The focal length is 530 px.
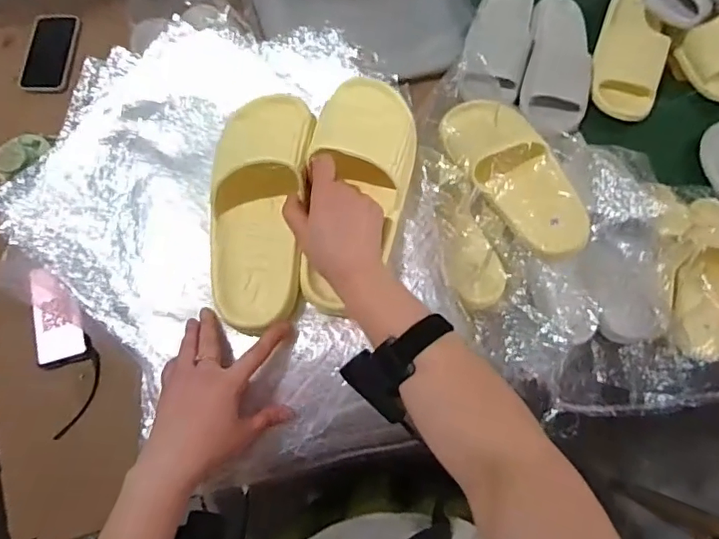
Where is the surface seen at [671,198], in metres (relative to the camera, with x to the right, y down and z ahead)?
(0.492, -0.112, 0.829)

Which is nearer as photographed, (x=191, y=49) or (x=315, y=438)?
(x=315, y=438)

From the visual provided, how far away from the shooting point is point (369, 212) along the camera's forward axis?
0.508 metres

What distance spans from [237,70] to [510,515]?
550mm

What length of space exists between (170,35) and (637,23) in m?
0.791

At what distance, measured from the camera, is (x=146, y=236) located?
582 mm

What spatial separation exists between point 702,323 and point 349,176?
0.616m

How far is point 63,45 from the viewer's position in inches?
39.51

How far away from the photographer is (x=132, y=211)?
1.920 ft

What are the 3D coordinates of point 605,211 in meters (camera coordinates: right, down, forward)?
(0.304, -0.072, 0.649)

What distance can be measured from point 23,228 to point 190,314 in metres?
0.211

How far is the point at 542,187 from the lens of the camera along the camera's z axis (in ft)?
2.121

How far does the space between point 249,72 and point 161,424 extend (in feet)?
1.363

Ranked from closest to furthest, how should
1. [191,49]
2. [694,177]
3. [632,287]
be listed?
[191,49]
[632,287]
[694,177]

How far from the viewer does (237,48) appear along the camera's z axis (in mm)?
635

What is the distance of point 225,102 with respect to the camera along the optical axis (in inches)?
24.53

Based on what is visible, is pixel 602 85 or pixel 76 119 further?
pixel 602 85

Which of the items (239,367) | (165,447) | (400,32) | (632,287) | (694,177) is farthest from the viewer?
(400,32)

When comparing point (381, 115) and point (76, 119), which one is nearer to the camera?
point (381, 115)

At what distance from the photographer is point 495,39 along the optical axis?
0.931 metres

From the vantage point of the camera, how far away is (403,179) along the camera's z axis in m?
0.560

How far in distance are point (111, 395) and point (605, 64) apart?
100.1cm

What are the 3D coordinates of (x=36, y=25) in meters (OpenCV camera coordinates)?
(-0.621, -0.469, 1.010)
